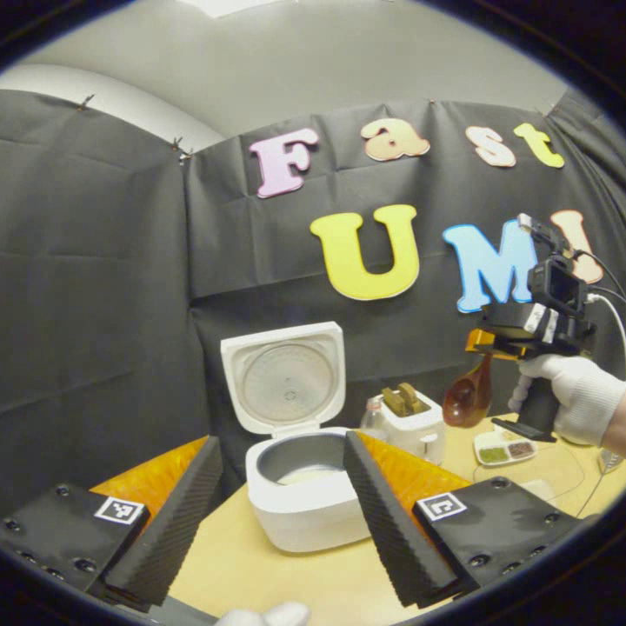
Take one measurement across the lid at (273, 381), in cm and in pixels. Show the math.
Real span ≈ 26.2 cm
Edges: (228, 388), (344, 371)
Span in pixels = √((344 − 228)² + (388 − 371)²) = 117 px
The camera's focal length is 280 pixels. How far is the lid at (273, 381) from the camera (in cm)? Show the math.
Depth = focal length × real span ÷ span in pixels = 280 × 26.2 ÷ 117 = 62.7 cm
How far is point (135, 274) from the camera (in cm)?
89.3
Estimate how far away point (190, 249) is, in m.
1.108
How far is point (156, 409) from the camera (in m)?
0.858
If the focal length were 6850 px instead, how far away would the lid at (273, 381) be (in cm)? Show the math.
Depth = focal length × real span ÷ span in pixels = 6850 × 26.2 ÷ 117 = 1533.9 cm
